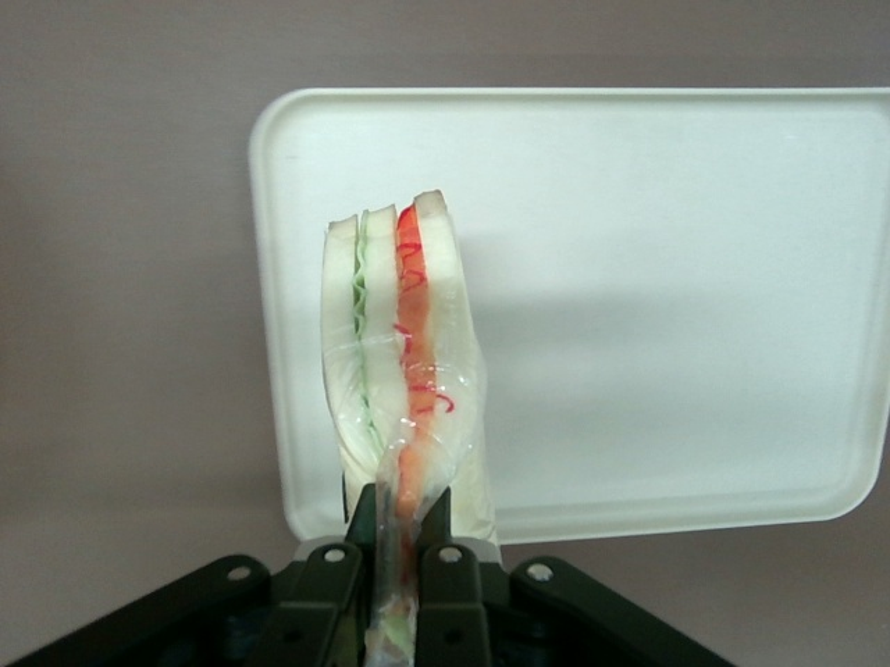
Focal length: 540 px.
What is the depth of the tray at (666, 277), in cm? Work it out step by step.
True size ≈ 27.0 cm
Edge pixels: (569, 89), (569, 538)
Size in the image = 538 − 89 = 449 px
Distance from the camera = focal length × true size / size in the image = 540 × 27.0 / 449 = 32.5 cm
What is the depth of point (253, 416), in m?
0.32
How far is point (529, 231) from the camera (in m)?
0.30
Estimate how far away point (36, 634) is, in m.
0.34
